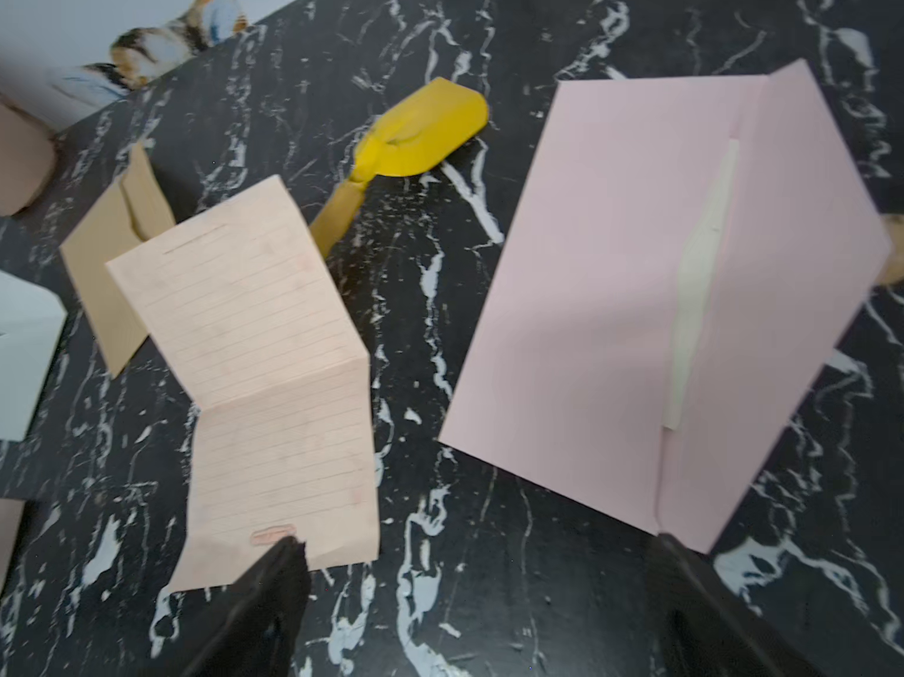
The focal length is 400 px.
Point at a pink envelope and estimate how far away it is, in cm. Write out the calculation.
Location: (630, 289)
Edges: (607, 514), (756, 76)
Size in pixels = √((756 - 607)² + (514 - 76)²) = 463 px
Actual size ≈ 22.2 cm
Distance = focal length × actual size / size in pixels = 400 × 22.2 / 463 = 19.2 cm
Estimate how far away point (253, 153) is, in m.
0.353
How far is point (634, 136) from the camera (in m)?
0.224
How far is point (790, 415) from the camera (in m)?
0.160
